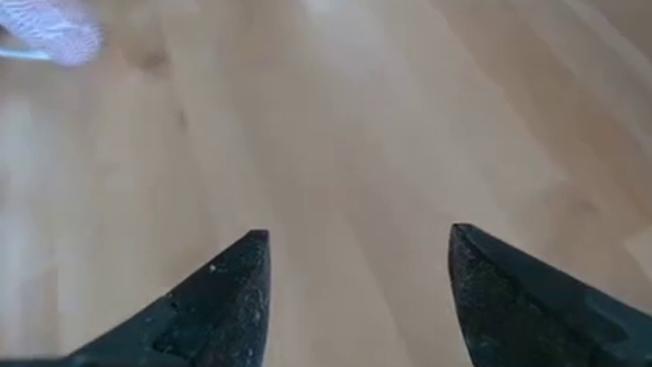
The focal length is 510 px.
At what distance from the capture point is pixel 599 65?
0.36 m

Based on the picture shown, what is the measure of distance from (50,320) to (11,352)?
38 millimetres

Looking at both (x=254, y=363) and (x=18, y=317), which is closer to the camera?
(x=254, y=363)

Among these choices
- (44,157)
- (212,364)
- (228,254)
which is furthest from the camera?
(44,157)

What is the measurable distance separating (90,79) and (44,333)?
256mm

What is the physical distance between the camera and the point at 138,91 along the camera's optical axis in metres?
0.48

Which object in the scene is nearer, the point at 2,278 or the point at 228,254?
the point at 228,254

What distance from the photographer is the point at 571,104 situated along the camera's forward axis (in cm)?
35.6

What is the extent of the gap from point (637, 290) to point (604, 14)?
0.687 ft

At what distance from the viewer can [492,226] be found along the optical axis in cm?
33.2

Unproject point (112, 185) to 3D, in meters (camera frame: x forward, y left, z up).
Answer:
(0.436, 0.186, -0.002)

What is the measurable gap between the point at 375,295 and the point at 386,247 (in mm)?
34

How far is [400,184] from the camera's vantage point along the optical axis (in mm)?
363

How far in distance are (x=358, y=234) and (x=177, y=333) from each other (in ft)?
0.97

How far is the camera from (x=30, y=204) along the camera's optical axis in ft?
1.48

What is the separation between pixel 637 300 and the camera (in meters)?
0.29

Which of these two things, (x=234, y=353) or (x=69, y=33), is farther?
(x=69, y=33)

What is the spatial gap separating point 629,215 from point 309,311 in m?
0.21

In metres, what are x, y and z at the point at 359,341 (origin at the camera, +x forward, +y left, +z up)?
(0.321, -0.021, -0.098)

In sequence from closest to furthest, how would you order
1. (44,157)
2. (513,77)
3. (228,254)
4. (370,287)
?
1. (228,254)
2. (370,287)
3. (513,77)
4. (44,157)

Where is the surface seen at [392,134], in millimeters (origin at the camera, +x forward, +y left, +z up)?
(383, -50, 37)

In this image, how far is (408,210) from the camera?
1.156 ft

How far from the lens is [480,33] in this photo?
40.4 cm
